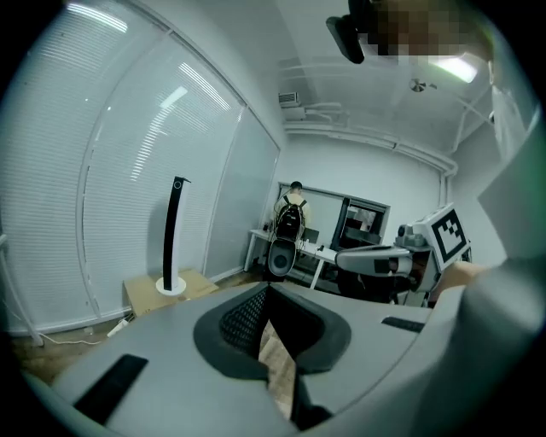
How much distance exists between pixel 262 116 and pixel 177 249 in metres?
1.968

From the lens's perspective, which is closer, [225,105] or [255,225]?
[225,105]

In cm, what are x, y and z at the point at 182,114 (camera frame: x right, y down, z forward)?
(-70.6, -84.6, 74.6)

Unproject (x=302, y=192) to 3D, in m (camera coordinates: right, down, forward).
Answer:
(0.650, -0.546, 2.513)

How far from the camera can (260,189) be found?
6.987ft

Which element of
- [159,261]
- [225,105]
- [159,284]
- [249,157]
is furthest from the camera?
[249,157]

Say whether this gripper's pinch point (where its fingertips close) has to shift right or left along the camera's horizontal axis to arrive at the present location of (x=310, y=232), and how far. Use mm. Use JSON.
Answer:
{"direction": "right", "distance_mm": 709}

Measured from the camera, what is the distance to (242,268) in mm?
2223

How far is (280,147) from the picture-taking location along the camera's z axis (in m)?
2.286

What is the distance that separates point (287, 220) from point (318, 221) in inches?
45.15

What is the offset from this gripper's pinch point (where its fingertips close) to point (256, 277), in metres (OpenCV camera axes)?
(-0.239, 0.934, 1.960)

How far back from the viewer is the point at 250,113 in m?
1.377

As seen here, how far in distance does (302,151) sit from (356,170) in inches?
43.32

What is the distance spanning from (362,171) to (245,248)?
99.48 inches

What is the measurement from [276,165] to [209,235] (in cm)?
179.3

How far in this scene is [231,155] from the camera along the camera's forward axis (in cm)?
137.7

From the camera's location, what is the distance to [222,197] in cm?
143.9

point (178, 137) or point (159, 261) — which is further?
point (159, 261)

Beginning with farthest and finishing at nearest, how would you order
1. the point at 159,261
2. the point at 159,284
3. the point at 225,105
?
the point at 225,105, the point at 159,261, the point at 159,284

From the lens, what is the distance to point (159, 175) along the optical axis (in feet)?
2.546

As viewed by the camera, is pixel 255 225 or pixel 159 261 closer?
pixel 159 261

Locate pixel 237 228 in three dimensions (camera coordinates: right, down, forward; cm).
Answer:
(-47.4, 12.7, 185.4)

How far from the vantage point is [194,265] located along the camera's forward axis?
1.305 meters

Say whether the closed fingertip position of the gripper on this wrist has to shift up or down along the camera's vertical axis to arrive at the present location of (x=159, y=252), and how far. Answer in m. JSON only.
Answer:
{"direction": "down", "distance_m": 0.233}

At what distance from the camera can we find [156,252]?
2.907 ft

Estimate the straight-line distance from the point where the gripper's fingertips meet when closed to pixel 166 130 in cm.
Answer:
122.2

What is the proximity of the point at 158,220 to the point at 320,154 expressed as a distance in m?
2.674
